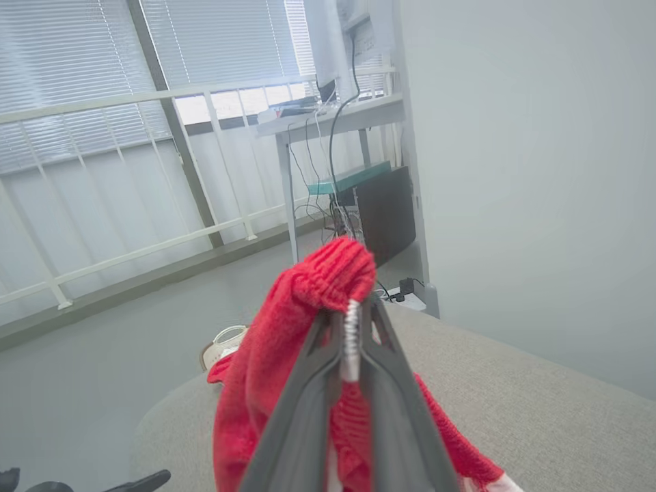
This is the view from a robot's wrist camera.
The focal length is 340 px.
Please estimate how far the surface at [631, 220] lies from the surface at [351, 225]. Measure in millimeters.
1011 mm

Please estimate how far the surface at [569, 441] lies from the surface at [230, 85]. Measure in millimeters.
1926 mm

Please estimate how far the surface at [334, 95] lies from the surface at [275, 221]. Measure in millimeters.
1031 mm

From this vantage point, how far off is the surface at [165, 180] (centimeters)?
170.2 cm

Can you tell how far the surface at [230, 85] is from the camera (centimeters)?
177.9 cm

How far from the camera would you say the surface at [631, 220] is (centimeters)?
50.2 cm

